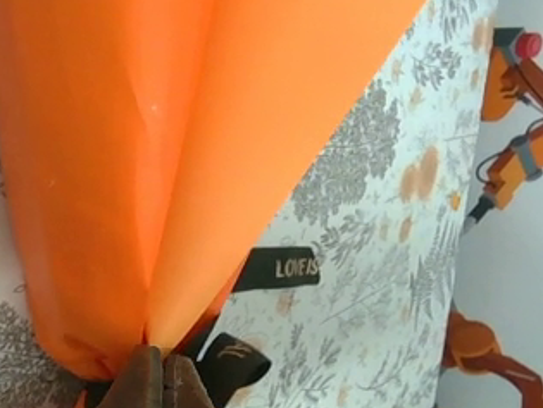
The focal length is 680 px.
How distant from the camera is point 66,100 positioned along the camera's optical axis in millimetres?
175

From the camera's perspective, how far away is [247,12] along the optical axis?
0.676ft

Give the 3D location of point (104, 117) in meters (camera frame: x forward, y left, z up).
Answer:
(0.176, 0.044, 0.023)

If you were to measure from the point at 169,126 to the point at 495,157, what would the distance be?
2.078 ft

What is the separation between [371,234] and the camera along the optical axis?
521 millimetres

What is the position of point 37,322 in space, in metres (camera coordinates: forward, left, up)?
(0.236, 0.086, -0.043)

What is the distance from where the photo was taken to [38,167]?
0.612ft

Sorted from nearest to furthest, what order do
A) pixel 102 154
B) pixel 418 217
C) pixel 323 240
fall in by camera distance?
pixel 102 154, pixel 323 240, pixel 418 217

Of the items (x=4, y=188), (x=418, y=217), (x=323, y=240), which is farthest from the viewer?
(x=418, y=217)

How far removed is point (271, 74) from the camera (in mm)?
212

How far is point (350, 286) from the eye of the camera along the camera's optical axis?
505 mm

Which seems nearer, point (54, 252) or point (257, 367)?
point (54, 252)

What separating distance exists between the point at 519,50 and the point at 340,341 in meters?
0.40

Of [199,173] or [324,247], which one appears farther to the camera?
[324,247]

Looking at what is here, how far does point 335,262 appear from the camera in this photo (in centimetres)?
47.6

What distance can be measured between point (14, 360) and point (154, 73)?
0.14 m

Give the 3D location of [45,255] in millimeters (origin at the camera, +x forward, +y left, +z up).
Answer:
(204, 70, -16)

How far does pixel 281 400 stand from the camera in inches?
17.29

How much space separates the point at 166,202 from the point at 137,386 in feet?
0.29

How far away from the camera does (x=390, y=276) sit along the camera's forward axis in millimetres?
566

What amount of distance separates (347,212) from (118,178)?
1.018 ft

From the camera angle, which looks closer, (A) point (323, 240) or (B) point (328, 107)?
(B) point (328, 107)

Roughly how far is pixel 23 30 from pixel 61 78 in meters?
0.01
